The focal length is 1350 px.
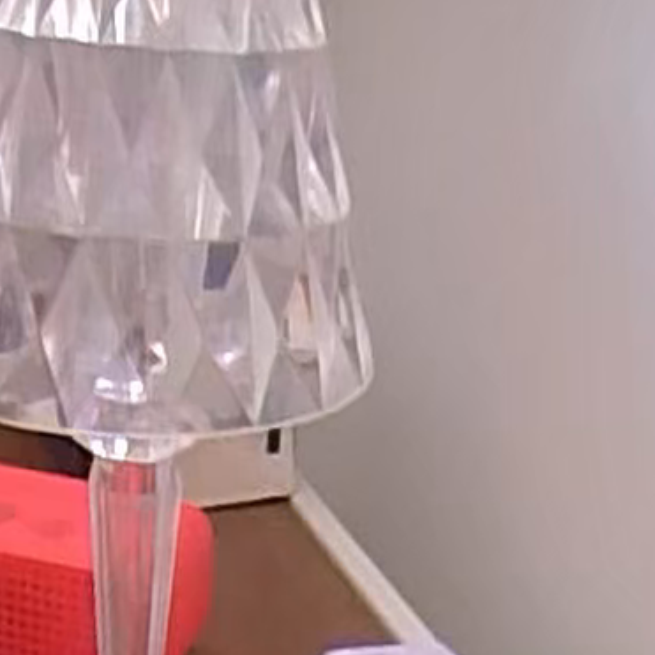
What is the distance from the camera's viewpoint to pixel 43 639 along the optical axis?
419mm

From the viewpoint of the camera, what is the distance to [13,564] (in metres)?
0.41

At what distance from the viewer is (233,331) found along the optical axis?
0.28 meters

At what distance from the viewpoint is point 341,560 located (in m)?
0.55

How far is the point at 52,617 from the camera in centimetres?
41.5

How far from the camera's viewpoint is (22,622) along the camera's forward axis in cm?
42.0

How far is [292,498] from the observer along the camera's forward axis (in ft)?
1.94

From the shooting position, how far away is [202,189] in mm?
273
